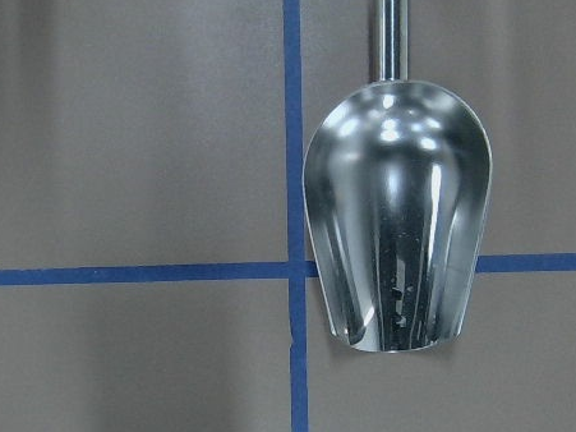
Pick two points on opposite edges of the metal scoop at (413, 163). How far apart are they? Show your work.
Physical size ≈ 9.5 cm
Opposite edges: (304, 163), (491, 163)
Size in pixels = 491 - 304 = 187 px
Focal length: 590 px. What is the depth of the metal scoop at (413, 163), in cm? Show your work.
Depth = focal length · physical size / size in pixels = 590 · 9.5 / 187 = 30.0 cm
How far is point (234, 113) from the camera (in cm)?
35.9
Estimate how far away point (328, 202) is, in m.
0.318
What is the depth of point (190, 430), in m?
0.356
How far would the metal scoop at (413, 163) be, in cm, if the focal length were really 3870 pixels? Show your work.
Depth = focal length · physical size / size in pixels = 3870 · 9.5 / 187 = 196.6 cm
